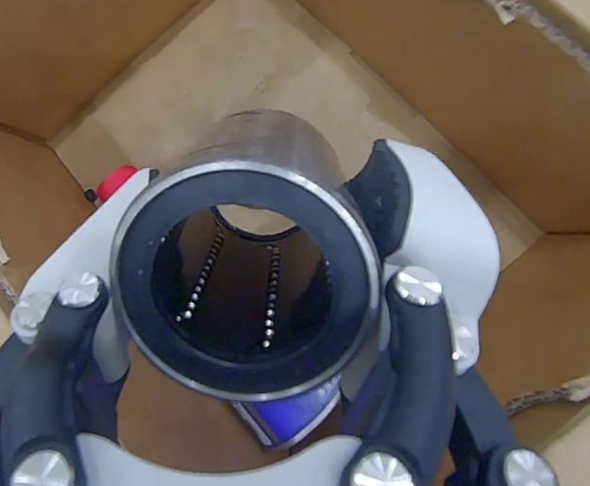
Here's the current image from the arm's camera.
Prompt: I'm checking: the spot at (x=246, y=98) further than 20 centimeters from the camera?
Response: yep

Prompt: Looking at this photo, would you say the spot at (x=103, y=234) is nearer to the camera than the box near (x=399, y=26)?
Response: yep

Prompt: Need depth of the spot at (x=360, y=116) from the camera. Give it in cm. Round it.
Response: Maybe 32 centimeters.

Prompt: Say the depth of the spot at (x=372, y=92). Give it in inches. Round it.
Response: Its depth is about 13 inches.

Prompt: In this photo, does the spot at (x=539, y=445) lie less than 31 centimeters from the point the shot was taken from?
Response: yep

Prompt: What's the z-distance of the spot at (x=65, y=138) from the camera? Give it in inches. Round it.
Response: Estimated at 13 inches.

